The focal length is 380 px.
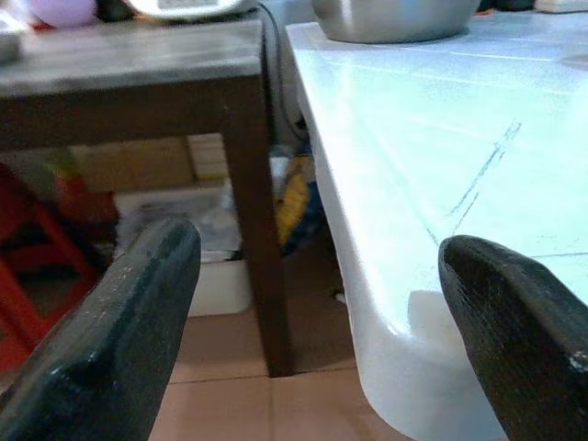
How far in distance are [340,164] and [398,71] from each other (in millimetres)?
210

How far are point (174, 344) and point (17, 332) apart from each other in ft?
3.343

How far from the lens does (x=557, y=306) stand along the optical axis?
0.065 metres

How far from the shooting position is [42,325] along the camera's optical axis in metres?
0.896

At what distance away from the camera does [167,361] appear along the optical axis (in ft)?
0.262

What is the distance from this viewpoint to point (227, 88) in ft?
1.553

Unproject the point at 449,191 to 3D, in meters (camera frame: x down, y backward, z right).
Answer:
(-0.013, -0.168, 0.068)

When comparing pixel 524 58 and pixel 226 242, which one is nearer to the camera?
pixel 524 58

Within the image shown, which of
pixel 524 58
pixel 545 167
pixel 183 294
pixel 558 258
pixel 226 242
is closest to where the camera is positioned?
pixel 183 294

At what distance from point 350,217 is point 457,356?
0.245ft

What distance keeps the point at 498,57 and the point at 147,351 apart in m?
0.436

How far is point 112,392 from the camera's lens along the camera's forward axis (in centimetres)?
5.9

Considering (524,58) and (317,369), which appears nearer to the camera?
(524,58)

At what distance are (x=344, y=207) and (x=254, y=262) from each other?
533 millimetres

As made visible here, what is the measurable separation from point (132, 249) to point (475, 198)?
14.0cm

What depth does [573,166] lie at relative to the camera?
0.603 ft

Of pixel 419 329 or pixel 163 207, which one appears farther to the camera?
pixel 163 207

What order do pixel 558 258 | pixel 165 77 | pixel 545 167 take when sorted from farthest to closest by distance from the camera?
pixel 165 77 → pixel 545 167 → pixel 558 258

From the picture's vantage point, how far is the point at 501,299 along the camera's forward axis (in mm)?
74

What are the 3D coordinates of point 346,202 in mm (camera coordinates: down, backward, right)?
(-8, -171, 23)

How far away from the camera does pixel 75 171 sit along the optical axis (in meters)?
1.060

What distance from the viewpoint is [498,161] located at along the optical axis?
19.0 cm

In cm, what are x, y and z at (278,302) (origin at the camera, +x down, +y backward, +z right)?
(16.8, -76.1, -3.6)
